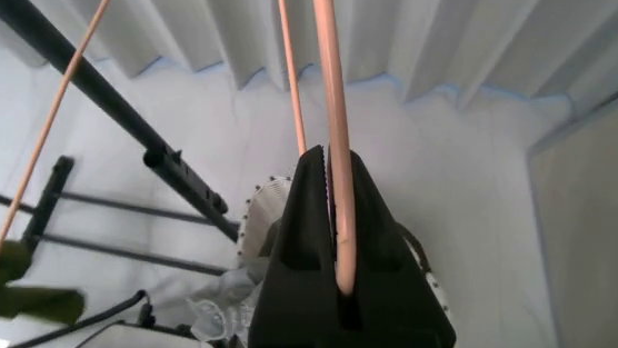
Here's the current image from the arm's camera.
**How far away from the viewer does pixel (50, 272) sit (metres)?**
1.082 metres

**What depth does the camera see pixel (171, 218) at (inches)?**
44.6 inches

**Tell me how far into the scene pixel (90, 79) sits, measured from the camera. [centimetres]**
28.2 centimetres

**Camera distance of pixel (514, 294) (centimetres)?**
103.5 centimetres

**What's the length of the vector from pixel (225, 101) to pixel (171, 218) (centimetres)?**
44.7 centimetres

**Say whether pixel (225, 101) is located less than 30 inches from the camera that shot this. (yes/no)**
no

